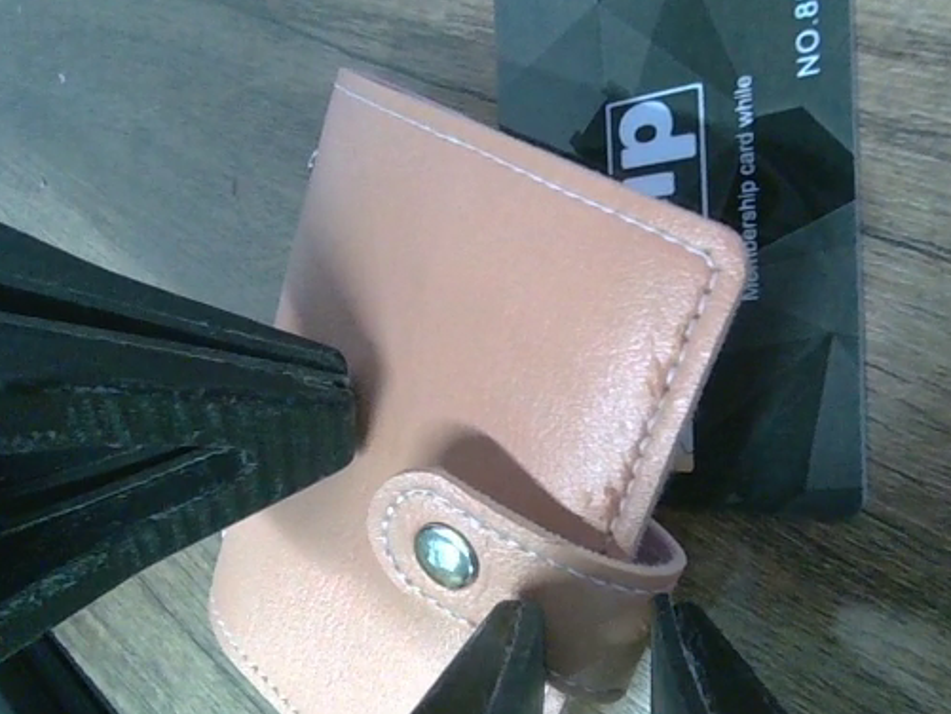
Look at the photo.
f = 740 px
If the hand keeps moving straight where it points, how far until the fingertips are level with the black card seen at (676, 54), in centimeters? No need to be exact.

roughly 4 cm

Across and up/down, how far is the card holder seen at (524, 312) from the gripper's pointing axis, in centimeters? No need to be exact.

left by 1 cm, then up by 4 cm

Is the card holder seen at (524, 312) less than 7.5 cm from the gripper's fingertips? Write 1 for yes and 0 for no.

1

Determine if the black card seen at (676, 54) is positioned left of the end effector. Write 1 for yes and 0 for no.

0

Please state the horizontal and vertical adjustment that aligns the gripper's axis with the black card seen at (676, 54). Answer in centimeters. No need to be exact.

right by 1 cm, then up by 7 cm

